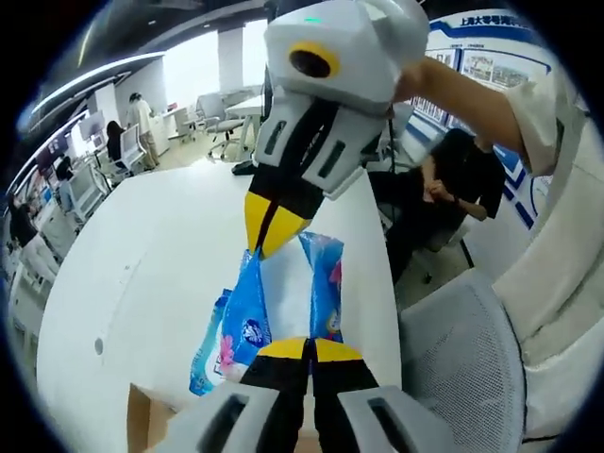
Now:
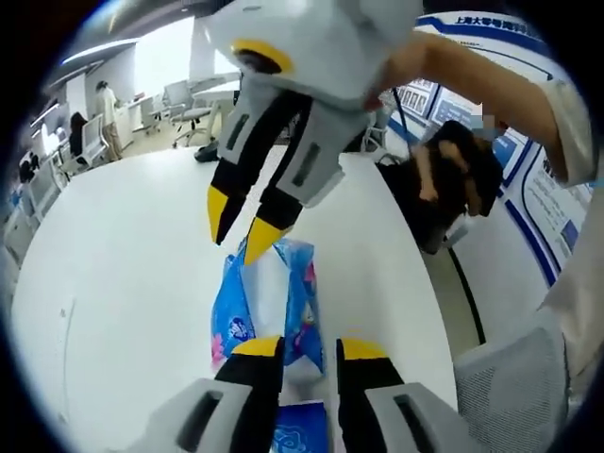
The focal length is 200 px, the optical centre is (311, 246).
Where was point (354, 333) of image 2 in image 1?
hidden
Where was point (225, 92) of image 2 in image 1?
[253, 108]
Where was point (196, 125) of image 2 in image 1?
[230, 135]
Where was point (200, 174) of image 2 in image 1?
[237, 185]
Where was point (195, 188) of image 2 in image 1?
[233, 193]
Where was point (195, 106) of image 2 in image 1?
[228, 118]
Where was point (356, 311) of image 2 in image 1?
hidden
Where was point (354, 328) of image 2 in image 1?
hidden
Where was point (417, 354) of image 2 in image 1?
[363, 300]
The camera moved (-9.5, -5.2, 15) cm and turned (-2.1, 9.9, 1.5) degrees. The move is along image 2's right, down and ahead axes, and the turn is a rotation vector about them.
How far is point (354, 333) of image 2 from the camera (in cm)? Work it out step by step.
In image 1: hidden, so can't triangulate
Estimated depth ≈ 20.3 cm
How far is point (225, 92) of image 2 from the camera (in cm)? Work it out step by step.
In image 1: (253, 108)
Lens distortion: too large to triangulate
Estimated depth ≈ 121.9 cm
